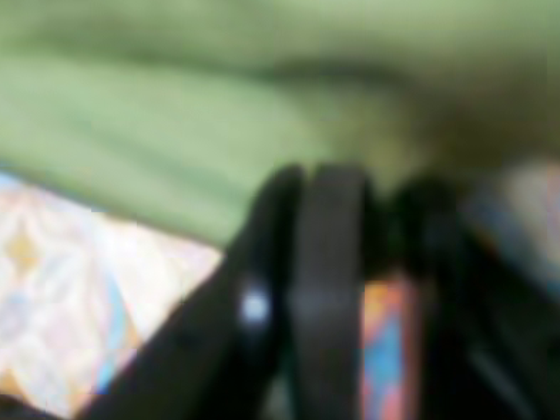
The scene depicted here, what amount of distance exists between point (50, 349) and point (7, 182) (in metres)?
0.05

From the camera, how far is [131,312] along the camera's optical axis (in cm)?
21.4

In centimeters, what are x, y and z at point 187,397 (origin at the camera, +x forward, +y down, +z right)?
(7.6, 1.8, -0.9)

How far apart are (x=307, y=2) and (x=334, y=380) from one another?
0.10 meters

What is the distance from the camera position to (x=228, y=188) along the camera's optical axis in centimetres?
17.5

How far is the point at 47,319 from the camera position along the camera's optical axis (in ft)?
0.77

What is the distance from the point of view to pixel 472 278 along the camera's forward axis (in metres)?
0.09

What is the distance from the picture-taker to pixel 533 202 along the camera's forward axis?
148mm

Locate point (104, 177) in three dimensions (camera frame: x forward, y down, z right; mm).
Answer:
(192, -7, -41)

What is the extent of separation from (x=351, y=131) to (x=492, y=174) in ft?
0.10

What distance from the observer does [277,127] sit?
0.17 meters

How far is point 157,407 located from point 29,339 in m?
0.18

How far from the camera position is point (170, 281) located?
195 millimetres

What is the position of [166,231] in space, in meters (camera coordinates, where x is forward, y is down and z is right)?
(0.187, 0.005, -0.026)

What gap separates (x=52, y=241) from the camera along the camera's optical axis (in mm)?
232

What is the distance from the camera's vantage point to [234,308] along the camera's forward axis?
0.09 m
